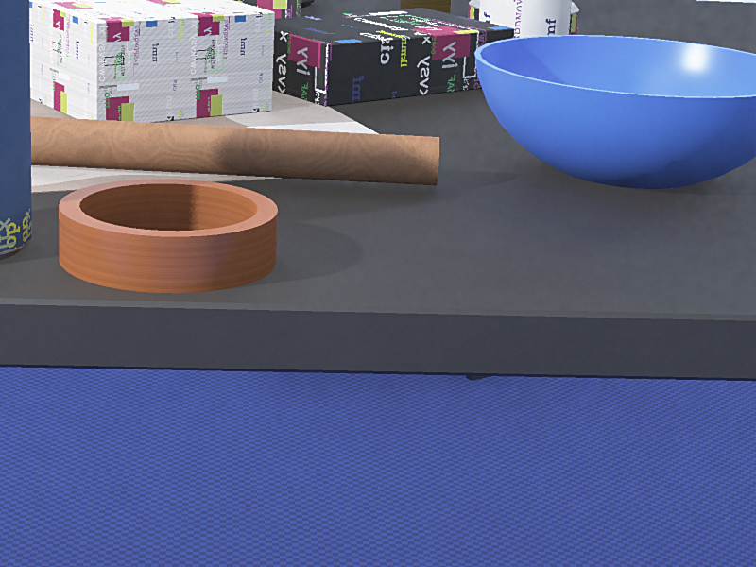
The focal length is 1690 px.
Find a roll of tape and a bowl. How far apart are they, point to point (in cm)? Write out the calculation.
Roll of tape: at (167, 250), depth ≈ 68.2 cm
Bowl: at (619, 121), depth ≈ 84.0 cm
Difference across the image ≈ 21.6 cm
Depth difference = 84.0 - 68.2 = 15.8 cm
Distance = √(difference across the image² + depth difference²) = √(21.6² + 15.8²) = 26.8 cm
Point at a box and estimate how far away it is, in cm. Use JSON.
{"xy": [151, 59], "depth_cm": 96.9}
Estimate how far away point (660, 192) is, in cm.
89.1
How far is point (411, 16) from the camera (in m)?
1.162
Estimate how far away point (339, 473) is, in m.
2.335
